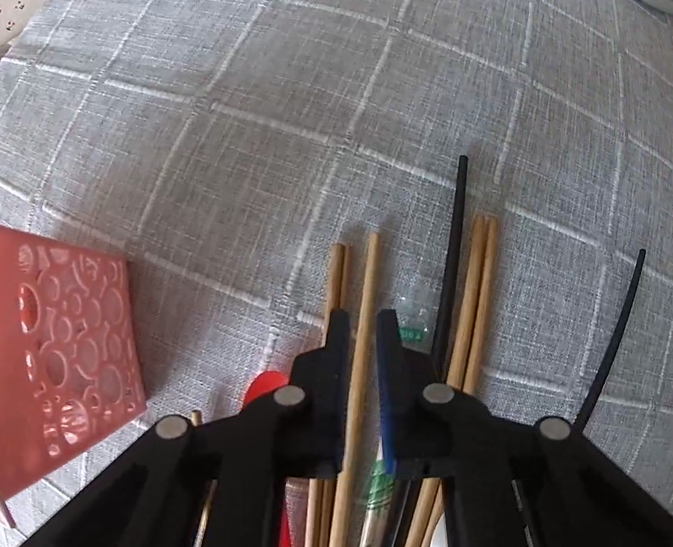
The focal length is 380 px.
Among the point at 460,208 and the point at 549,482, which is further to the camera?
the point at 460,208

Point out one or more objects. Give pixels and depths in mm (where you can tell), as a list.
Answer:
- black chopstick (453,258): 152 mm
- pink perforated basket (40,344)
- grey checked tablecloth (317,85): 158 mm

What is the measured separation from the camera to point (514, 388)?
15.3 centimetres

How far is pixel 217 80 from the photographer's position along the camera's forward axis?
157 millimetres

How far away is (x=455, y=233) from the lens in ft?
0.502

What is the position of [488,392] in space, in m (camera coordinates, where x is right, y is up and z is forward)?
(0.066, -0.054, 0.152)

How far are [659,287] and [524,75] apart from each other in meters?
0.144

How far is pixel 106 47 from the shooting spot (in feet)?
0.512

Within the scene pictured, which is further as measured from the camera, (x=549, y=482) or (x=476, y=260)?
(x=476, y=260)

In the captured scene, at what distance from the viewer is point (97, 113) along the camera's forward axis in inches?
6.04

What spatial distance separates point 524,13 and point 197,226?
21.5 centimetres

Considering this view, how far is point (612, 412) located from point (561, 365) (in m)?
0.051

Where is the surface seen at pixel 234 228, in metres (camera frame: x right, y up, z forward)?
(-0.043, 0.018, 0.153)

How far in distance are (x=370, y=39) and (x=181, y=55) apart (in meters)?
0.097

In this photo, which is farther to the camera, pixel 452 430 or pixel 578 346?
pixel 578 346

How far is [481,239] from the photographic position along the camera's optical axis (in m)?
0.154

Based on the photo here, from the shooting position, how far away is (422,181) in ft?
0.515

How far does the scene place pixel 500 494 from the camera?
51mm
